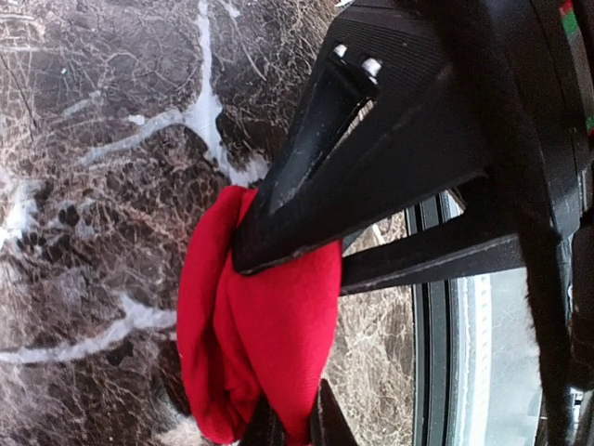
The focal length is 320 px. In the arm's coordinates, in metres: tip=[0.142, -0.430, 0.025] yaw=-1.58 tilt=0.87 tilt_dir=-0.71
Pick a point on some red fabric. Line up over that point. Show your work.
Red fabric: at (256, 334)
Going straight down, the gripper lands at: (272, 381)
Offset right in the image ≈ -0.020 m
Offset up in the image ≈ 0.021 m
Image right, in the arm's axes = (cos(yaw), sin(yaw)) = (cos(-1.58), sin(-1.58)) = (-0.009, -1.000)
Image up, in the arm's axes = (-sin(yaw), cos(yaw)) = (1.000, -0.009)
Move = offset right · image right + offset up · image up = -0.020 · (-0.009, -1.000) + 0.021 · (1.000, -0.009) = (0.021, 0.020) m
Target = tip + move = (0.142, -0.430) + (0.021, 0.020) = (0.163, -0.410) m
Distance to move = √(0.021² + 0.020²) = 0.029 m
Lined up before the move (within 0.02 m)? 0.029 ≥ 0.02, so no
